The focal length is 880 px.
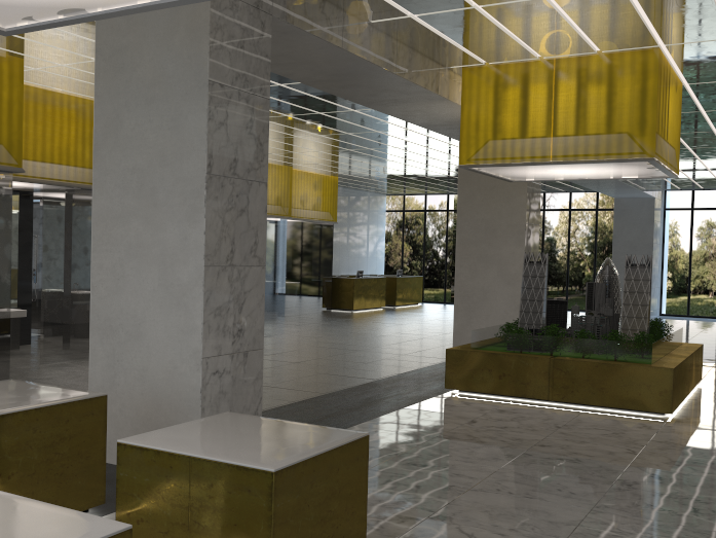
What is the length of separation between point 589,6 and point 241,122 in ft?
17.7

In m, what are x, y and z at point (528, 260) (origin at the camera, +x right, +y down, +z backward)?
(3.29, -0.16, -18.81)

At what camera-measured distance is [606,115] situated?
15.6m

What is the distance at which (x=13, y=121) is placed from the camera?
48.2 ft

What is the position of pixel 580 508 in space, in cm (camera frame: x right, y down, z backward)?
(218, 244, -965)

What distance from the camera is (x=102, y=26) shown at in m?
9.94

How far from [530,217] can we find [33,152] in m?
11.8

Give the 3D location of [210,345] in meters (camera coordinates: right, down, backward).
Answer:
(-1.61, 0.84, -9.54)

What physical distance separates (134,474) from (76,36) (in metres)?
9.46

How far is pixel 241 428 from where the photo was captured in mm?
6790

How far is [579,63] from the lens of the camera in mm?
15724

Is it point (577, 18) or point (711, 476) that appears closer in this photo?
point (711, 476)

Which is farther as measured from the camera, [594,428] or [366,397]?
[366,397]

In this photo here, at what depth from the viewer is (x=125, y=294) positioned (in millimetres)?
9810

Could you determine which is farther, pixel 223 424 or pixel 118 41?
pixel 118 41

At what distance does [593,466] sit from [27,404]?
7.32 m

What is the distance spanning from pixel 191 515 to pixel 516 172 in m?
12.9

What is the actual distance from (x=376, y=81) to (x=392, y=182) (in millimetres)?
27214

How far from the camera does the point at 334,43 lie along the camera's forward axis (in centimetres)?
1220

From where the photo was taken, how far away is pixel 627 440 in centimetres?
1354

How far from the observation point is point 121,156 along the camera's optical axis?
32.2 ft

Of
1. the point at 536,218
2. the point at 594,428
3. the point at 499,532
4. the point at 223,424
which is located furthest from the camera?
the point at 536,218

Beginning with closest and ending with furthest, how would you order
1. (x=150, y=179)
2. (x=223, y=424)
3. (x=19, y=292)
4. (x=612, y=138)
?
(x=223, y=424)
(x=150, y=179)
(x=612, y=138)
(x=19, y=292)
